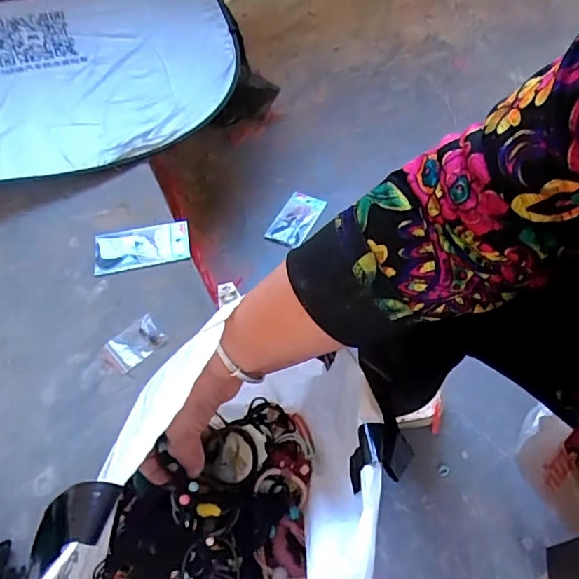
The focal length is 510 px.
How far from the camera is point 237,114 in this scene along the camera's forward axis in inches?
46.59

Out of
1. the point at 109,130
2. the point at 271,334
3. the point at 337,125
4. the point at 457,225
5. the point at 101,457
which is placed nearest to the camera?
the point at 457,225

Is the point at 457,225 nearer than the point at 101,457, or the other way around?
the point at 457,225

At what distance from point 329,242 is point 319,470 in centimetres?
23.3

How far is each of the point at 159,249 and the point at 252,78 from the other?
597mm

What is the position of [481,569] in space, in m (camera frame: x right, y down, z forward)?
(0.249, 0.361, 0.657)

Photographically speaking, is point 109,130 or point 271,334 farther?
point 109,130

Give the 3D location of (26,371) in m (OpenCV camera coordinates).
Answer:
(-0.337, 0.104, 0.666)

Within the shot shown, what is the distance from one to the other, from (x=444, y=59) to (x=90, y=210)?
3.255 feet

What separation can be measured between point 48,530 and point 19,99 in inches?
33.66

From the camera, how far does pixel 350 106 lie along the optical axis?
125.3cm

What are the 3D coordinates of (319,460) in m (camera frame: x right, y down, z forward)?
(0.028, 0.159, 0.476)

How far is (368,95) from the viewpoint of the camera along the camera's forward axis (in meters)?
1.260

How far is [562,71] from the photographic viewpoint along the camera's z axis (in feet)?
0.716

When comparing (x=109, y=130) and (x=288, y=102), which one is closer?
(x=109, y=130)

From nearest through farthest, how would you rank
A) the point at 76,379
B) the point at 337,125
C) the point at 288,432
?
1. the point at 288,432
2. the point at 76,379
3. the point at 337,125

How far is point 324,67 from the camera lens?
1317 mm

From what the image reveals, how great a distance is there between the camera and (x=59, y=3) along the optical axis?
110.7 cm

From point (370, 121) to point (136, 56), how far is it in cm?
55.6

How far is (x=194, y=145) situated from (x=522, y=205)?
1.015 meters

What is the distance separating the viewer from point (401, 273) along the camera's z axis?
32.3cm

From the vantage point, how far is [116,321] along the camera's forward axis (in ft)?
2.271

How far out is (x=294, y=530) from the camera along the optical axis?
1.514 feet
